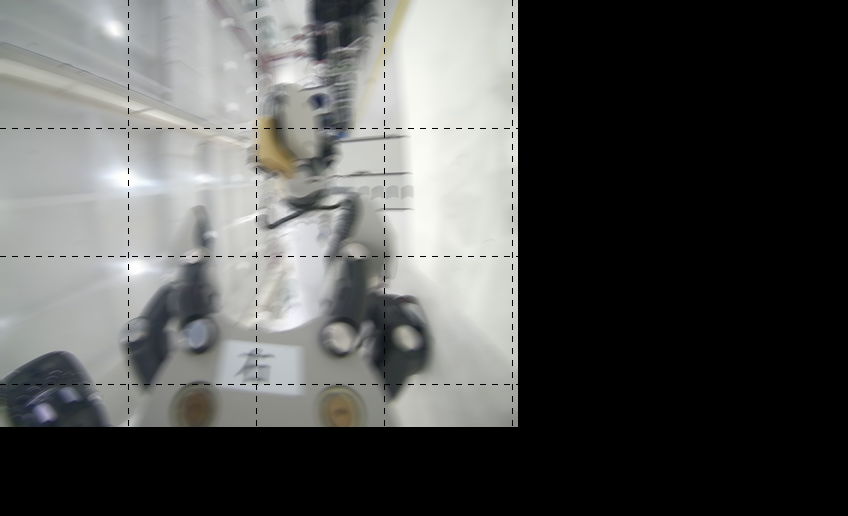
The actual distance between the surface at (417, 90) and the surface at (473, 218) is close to 30.3 cm.
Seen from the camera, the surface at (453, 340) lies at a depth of 129.5 cm.
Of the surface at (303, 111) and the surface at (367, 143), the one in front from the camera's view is the surface at (303, 111).
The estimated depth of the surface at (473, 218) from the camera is 26.2 cm.
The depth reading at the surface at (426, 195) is 40.4 cm.
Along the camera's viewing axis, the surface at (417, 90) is 40.0 cm out.
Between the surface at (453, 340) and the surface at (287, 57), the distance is 768.1 cm.
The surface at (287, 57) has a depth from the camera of 625.2 cm.
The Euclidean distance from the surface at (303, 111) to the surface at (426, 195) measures 41.9 cm.
